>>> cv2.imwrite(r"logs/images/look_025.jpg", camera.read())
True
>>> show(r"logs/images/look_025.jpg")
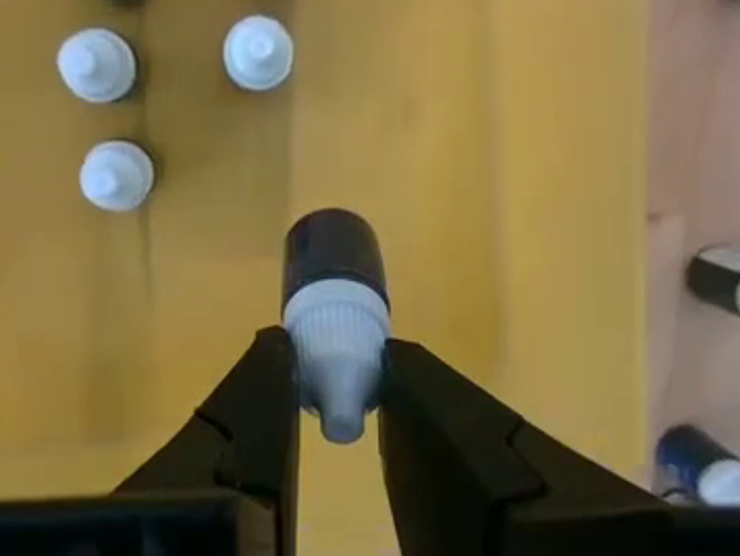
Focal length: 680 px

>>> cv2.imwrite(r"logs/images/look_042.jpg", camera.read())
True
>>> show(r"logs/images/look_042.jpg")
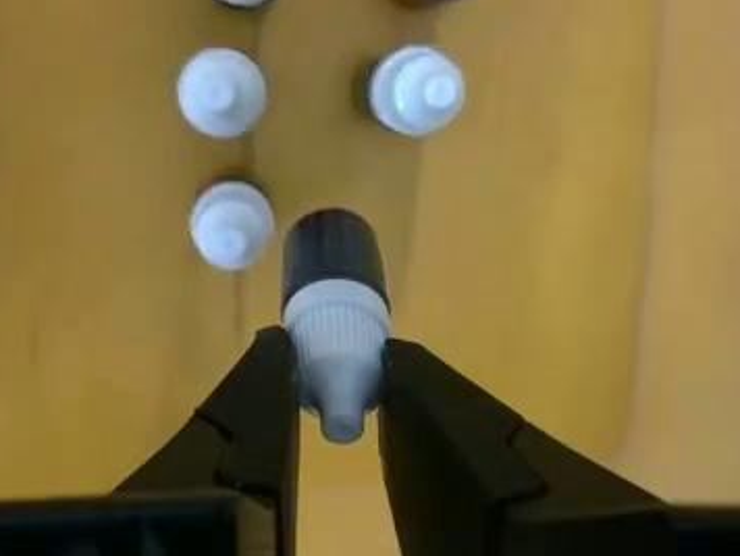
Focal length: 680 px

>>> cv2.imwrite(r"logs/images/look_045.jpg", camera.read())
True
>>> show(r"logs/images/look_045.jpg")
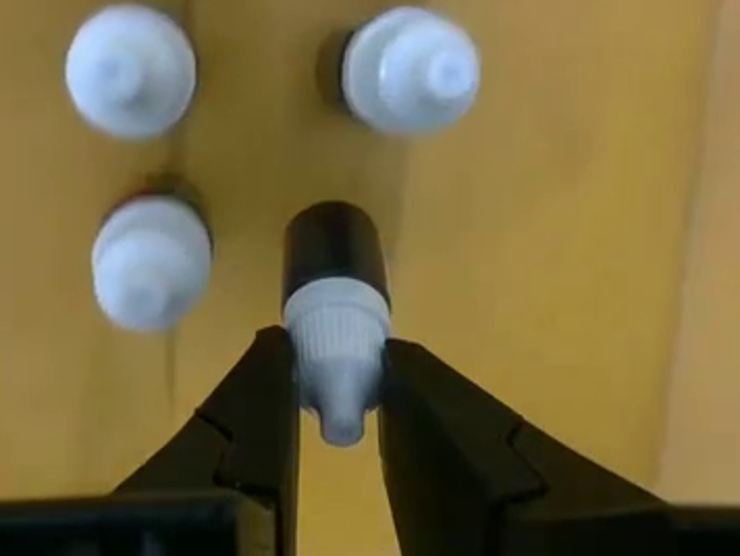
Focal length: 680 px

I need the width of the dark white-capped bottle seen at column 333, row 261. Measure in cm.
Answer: 1.6 cm
